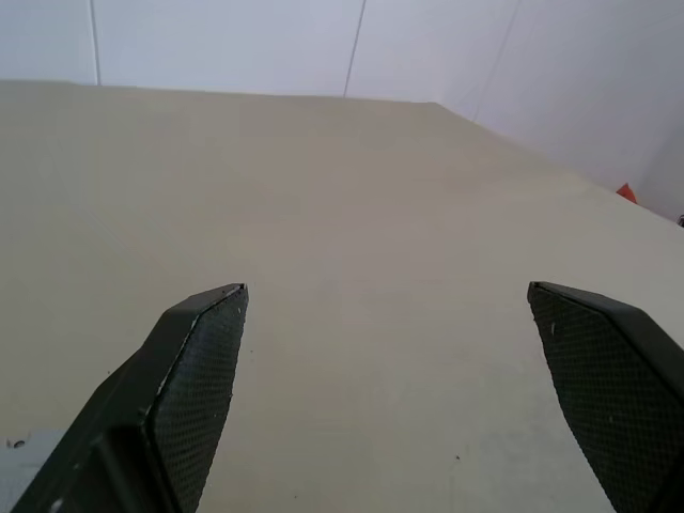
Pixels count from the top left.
Operator: Find the depth of the surface at (537, 307). A rough figure will do. Don't use digits.
Robot: ten centimetres
Operator: Is the surface at (471, 113) or is the surface at (237, 295) the farther one from the camera?
Robot: the surface at (471, 113)
Operator: Tell me the distance between the surface at (674, 379) and the surface at (542, 285). A rough figure will do. Don't use digits.
Robot: four centimetres
Operator: which of the surface at (542, 285) and the surface at (674, 379) does the camera see from farther away
Robot: the surface at (542, 285)
